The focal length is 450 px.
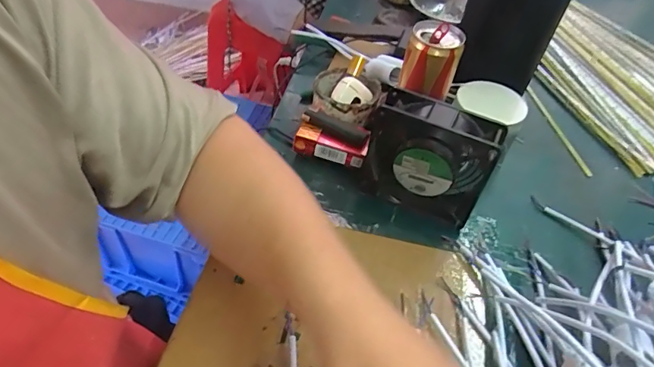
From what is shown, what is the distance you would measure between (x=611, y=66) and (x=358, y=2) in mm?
428

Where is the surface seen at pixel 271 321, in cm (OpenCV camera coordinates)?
(-4.8, 12.0, 38.9)

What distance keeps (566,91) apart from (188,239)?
651 millimetres

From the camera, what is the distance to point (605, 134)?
1.995 feet

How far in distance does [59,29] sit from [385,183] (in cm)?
32.9

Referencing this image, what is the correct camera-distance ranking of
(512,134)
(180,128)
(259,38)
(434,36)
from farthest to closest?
(259,38) > (512,134) > (434,36) > (180,128)

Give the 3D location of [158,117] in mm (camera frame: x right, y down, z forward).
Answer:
(-118, -46, 314)

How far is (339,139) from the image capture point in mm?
509

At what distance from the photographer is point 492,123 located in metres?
0.42

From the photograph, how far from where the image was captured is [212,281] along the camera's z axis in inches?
16.31

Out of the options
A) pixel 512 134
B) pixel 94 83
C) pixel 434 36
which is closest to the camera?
pixel 94 83

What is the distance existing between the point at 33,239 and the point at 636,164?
63.3 cm

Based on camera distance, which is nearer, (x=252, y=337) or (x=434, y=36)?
(x=252, y=337)

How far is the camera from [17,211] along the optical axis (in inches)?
8.84

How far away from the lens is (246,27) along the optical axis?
125.2 cm

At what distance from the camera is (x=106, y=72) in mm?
280

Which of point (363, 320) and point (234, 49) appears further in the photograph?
point (234, 49)

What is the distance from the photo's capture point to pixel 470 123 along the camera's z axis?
42.5cm

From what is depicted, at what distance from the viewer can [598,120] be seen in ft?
2.06

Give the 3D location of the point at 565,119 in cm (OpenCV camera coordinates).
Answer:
(34.1, -9.2, 64.3)

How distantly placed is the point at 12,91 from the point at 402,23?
0.61 metres

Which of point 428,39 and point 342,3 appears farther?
point 342,3
